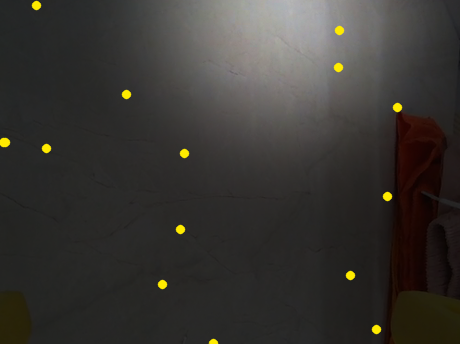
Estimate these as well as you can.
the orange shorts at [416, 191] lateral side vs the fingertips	right
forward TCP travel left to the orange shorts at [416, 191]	31 centimetres
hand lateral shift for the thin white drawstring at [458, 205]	right 27 centimetres
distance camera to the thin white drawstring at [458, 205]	39 centimetres
